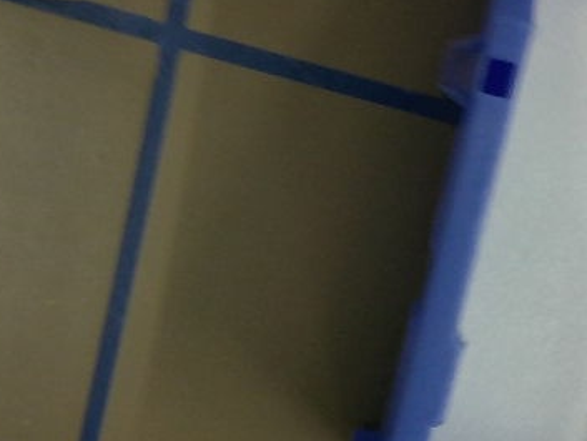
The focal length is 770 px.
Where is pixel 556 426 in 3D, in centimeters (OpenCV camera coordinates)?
(13.1, 10.3, 37.5)

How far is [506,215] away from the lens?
1.170 feet

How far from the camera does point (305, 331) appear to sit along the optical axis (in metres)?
0.386

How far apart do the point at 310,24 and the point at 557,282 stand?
16.9cm

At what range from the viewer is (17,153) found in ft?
1.250

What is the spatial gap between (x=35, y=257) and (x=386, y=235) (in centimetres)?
17.4

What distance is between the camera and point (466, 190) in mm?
221

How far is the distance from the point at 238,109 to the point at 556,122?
5.83 inches

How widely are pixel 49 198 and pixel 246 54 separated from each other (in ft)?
0.394

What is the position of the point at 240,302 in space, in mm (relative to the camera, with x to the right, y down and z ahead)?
(-26, 40, 386)

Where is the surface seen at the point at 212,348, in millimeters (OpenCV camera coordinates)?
(-41, 64, 393)

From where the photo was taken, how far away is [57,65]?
37.0 centimetres

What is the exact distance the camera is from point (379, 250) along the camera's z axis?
0.372 metres

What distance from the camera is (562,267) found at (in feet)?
1.177

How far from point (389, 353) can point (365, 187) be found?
0.281 feet

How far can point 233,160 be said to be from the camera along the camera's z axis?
1.216ft

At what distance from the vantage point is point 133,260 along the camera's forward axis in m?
0.387

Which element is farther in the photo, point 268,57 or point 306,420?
point 306,420

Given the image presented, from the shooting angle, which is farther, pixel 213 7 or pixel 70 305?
pixel 70 305

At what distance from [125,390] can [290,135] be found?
157mm
